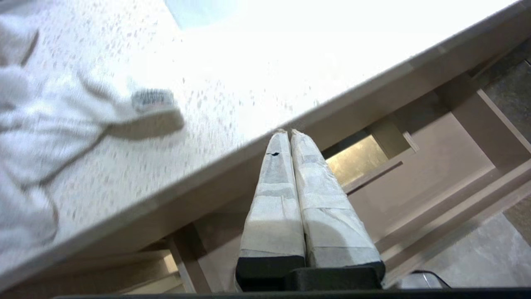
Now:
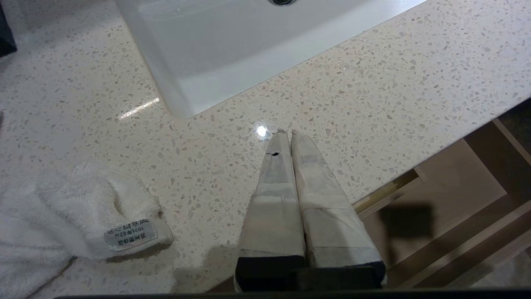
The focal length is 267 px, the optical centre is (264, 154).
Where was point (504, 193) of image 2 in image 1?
[491, 167]
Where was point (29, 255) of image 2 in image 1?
[68, 126]
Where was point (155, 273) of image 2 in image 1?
[170, 147]
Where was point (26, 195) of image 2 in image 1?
[64, 81]
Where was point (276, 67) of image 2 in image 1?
hidden
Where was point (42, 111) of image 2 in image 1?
[72, 29]
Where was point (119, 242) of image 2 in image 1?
[144, 101]
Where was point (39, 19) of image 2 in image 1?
out of view
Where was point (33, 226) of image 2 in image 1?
[70, 105]
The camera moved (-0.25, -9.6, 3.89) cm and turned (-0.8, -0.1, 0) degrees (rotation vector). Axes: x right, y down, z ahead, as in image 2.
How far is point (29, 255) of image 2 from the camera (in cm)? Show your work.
In image 1: (68, 126)
Lens distortion: small
Without the rotation = (68, 126) rotated by (0.8, 0.1, 0) degrees = (68, 122)
Shift in y = 122 - 255 = -133 px
Pixels from centre = 122 - 154 = -32 px
Depth = (focal length * move down - pixels from centre * move ahead) / shift = (267 * (-9.6) - (-32) * 3.89) / (-133) = (-2563.2 - (-124.48)) / (-133) = -2438.72 / (-133) = 18.3 cm
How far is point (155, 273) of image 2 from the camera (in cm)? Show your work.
In image 1: (170, 147)
Lens distortion: small
Without the rotation = (170, 147) rotated by (0.8, 0.1, 0) degrees = (170, 143)
Shift in y = 143 - 273 = -130 px
Pixels from centre = 143 - 154 = -11 px
Depth = (focal length * move down - pixels from centre * move ahead) / shift = (267 * (-9.6) - (-11) * 3.89) / (-130) = (-2563.2 - (-42.79)) / (-130) = -2520.41 / (-130) = 19.4 cm
